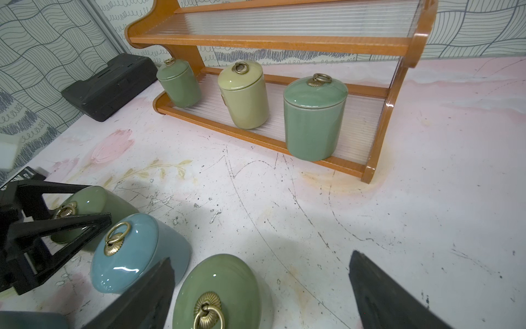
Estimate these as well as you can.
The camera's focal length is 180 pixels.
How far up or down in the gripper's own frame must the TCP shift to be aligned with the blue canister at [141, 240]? 2.6 inches down.
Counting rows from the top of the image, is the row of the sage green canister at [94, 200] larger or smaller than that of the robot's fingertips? Smaller.
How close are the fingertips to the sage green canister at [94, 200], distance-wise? 10.5 inches.
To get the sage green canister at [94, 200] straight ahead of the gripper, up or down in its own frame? Down.
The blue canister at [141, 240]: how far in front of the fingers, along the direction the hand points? 2.9 inches.
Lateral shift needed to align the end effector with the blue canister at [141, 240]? 4.9 inches to the left.
